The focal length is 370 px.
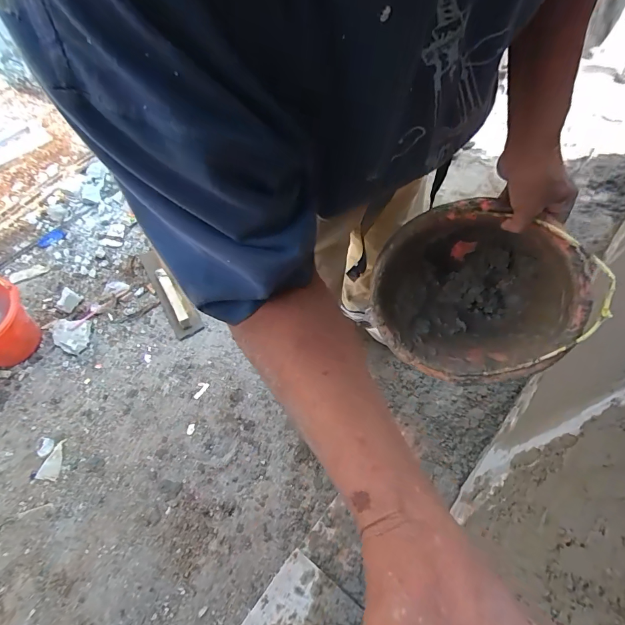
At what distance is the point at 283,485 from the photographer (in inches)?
40.49

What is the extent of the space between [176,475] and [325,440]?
1008 mm

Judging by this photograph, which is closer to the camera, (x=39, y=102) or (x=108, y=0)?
(x=108, y=0)

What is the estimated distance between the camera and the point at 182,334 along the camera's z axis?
125.8cm

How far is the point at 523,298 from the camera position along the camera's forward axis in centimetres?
66.9

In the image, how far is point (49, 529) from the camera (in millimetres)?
952

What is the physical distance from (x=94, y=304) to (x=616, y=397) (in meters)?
1.456

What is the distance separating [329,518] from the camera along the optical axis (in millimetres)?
981

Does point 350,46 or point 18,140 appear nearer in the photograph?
point 350,46

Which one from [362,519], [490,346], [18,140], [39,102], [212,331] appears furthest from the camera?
[39,102]

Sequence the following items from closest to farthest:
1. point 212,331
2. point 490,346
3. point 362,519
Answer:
point 362,519 → point 490,346 → point 212,331

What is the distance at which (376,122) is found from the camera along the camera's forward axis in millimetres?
263

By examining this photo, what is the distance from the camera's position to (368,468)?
0.182 metres

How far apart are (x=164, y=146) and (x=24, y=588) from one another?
126.5cm

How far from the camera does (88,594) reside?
88.4 centimetres

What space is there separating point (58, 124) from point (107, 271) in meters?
0.989

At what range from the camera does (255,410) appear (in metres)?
1.146

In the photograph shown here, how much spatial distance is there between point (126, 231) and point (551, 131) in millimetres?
1527

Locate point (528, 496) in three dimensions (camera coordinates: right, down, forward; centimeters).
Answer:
(36.7, 31.6, 62.9)

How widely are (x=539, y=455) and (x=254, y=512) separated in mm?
714

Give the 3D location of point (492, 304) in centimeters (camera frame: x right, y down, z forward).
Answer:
(33.4, -1.1, 70.9)

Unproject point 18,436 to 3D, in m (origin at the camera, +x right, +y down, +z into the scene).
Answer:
(-0.918, 0.390, 1.092)

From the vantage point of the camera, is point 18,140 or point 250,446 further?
point 18,140
